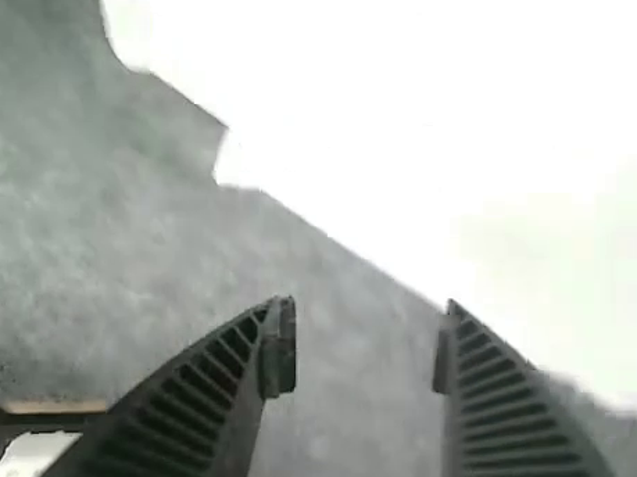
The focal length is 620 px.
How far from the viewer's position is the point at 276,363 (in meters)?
0.124

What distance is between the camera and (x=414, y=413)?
0.859 ft

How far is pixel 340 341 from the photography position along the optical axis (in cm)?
24.7

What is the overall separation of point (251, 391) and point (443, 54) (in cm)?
12.8

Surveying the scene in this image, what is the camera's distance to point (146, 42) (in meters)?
0.198

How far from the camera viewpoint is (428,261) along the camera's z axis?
0.229 metres

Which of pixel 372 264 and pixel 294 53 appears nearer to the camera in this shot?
pixel 294 53

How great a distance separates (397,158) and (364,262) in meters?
0.042

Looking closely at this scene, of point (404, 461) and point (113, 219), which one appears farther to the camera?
point (404, 461)

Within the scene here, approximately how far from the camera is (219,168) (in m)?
0.216

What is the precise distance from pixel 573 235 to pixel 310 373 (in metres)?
0.115

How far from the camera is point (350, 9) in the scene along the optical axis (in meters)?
0.190

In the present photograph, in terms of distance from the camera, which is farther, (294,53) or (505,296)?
(505,296)

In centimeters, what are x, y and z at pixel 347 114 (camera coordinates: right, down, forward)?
(1.0, -4.1, 20.5)

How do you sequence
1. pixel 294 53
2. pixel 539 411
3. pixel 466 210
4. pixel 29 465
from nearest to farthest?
pixel 539 411 → pixel 294 53 → pixel 466 210 → pixel 29 465

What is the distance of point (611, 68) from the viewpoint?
19.5cm

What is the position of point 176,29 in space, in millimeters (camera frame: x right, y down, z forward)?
(-44, -65, 195)

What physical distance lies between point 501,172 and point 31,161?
16.1cm

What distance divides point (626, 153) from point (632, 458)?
5.54 inches

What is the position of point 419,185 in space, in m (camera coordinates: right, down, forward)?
(0.035, -0.019, 0.216)

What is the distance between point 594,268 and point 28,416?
0.770 feet

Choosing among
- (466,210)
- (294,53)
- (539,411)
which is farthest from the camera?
(466,210)

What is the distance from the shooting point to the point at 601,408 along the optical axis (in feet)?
0.842
